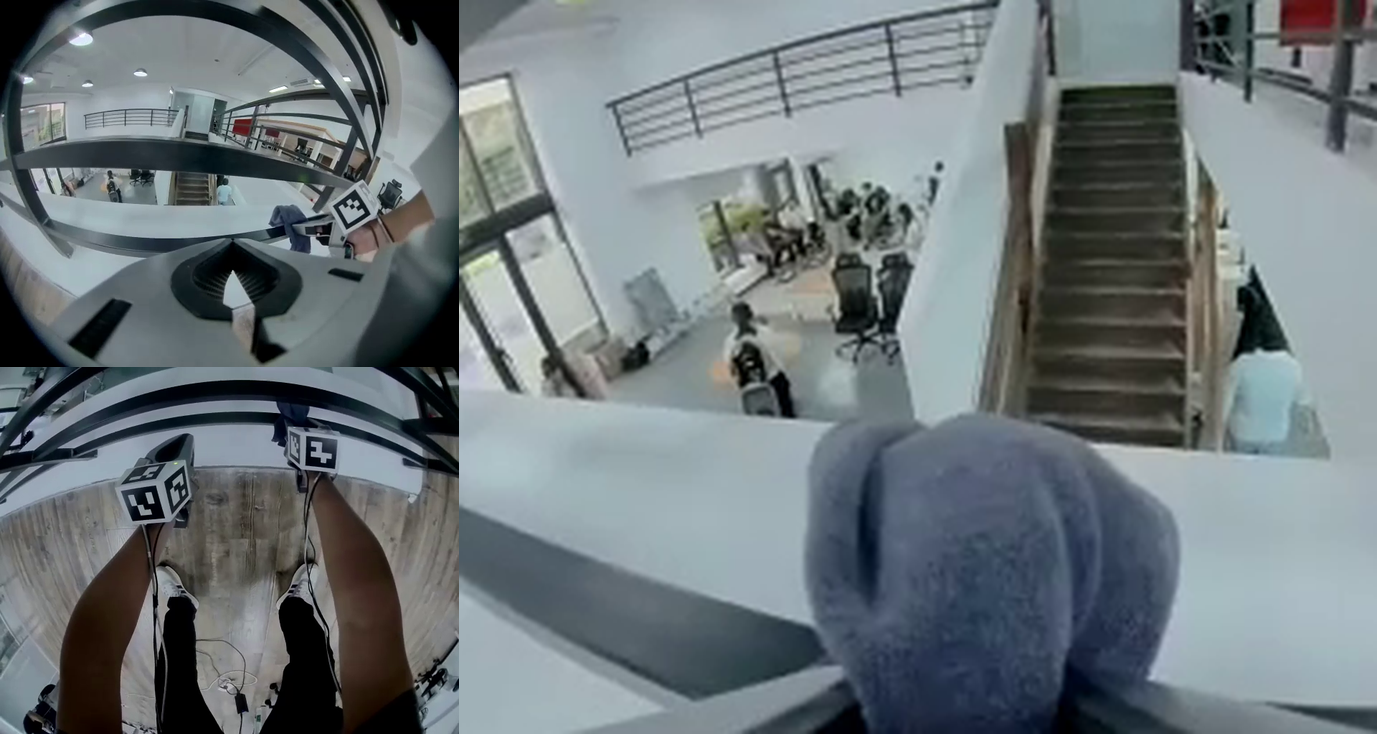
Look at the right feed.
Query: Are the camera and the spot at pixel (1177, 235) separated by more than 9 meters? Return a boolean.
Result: False
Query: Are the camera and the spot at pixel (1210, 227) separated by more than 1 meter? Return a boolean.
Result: True
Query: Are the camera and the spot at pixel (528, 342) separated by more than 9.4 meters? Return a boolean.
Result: False
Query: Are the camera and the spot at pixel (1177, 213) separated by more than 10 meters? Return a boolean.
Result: False
